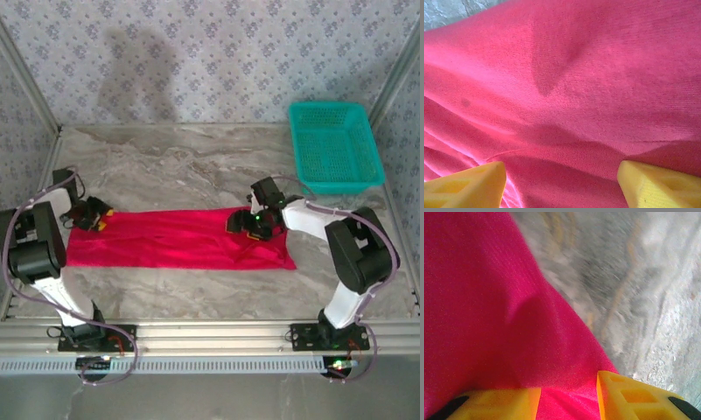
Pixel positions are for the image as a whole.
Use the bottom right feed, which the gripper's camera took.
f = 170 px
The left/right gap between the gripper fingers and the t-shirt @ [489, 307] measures 1 in left.
